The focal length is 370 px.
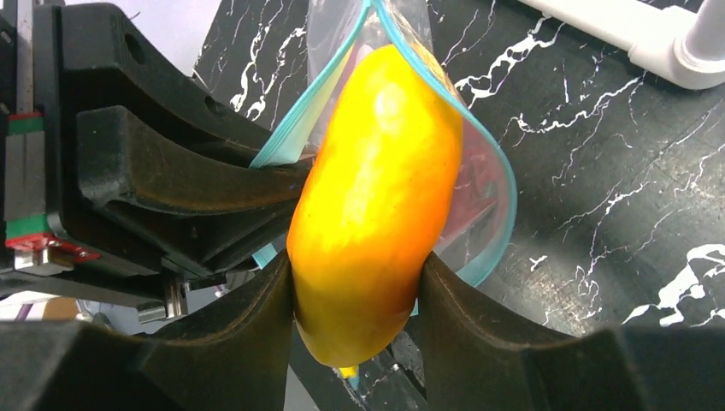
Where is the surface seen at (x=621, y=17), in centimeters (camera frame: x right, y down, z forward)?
(15.6, -11.6, 22.2)

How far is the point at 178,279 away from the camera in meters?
0.149

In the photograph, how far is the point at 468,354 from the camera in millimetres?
70

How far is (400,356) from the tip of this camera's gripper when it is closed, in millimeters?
237

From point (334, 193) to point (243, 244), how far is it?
0.071 m

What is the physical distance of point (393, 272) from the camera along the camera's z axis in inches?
4.70

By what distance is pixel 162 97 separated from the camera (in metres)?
0.102

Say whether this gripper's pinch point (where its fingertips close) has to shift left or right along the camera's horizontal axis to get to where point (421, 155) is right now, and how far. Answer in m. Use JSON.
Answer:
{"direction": "right", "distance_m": 0.019}

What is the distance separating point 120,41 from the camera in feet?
0.297

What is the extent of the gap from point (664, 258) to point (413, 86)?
0.229 m

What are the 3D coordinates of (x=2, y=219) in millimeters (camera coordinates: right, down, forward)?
(-73, 2, 74)

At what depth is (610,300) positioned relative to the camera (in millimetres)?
252

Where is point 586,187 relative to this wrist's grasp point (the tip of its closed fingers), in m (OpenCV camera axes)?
(0.159, -0.034, 0.111)

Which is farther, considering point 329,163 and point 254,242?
point 254,242

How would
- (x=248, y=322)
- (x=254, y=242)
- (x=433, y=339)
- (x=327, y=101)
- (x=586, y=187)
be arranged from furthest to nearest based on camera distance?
(x=586, y=187), (x=254, y=242), (x=327, y=101), (x=433, y=339), (x=248, y=322)

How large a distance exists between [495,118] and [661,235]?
13.8cm

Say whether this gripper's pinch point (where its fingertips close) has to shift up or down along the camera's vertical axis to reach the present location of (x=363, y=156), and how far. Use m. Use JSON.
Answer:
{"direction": "up", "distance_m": 0.035}

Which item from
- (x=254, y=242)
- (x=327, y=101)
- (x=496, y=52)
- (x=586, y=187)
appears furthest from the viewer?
(x=496, y=52)

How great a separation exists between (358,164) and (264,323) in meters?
0.051

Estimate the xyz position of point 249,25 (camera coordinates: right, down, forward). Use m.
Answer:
(-0.143, -0.231, 0.463)

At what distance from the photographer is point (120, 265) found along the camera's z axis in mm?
101

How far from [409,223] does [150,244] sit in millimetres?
79

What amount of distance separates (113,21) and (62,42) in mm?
12

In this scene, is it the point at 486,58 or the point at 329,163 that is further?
the point at 486,58

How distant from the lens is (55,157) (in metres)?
0.077

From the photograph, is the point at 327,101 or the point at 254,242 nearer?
the point at 327,101

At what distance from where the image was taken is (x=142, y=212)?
9.9 cm
